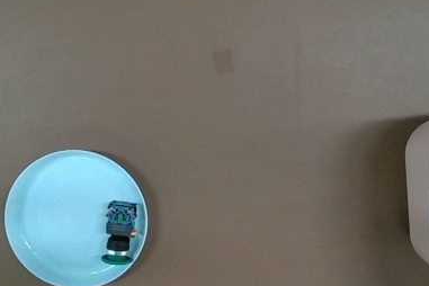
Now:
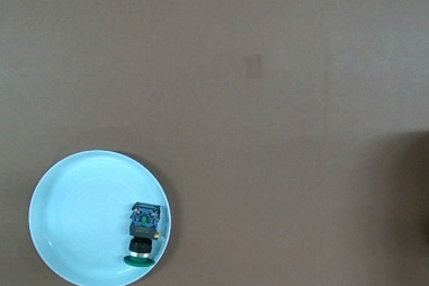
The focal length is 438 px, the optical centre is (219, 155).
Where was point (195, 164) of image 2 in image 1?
[170, 161]
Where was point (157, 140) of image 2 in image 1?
[130, 137]
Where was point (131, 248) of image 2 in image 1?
[108, 246]
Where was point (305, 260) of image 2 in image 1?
[284, 252]
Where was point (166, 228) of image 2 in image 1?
[143, 225]
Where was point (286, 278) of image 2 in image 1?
[266, 271]
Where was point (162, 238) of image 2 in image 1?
[140, 235]
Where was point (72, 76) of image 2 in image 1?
[43, 76]
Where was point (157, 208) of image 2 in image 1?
[133, 206]
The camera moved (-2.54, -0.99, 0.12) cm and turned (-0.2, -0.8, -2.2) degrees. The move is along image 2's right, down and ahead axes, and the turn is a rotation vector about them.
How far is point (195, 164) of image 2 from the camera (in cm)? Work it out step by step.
Same point in image 1: (170, 161)
Lens distortion: small
With the camera's turn undone = (170, 161) rotated by (0.2, 0.8, 2.2) degrees = (176, 158)
Disparity in x = 176 - 195 = -19 px
Pixels from centre = 176 - 219 = -43 px
Depth = (focal length * move right - pixels from centre * move ahead) / disparity = (438 * (-2.54) - (-43) * 0.12) / (-19) = (-1112.52 - (-5.16)) / (-19) = -1107.36 / (-19) = 58.3 cm
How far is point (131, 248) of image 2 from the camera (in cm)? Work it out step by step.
Same point in image 1: (108, 246)
Lens distortion: small
With the camera's turn undone = (108, 246) rotated by (0.2, 0.8, 2.2) degrees = (111, 240)
Disparity in x = 111 - 131 = -20 px
Pixels from centre = 111 - 219 = -108 px
Depth = (focal length * move right - pixels from centre * move ahead) / disparity = (438 * (-2.54) - (-108) * 0.12) / (-20) = (-1112.52 - (-12.96)) / (-20) = -1099.56 / (-20) = 55.0 cm
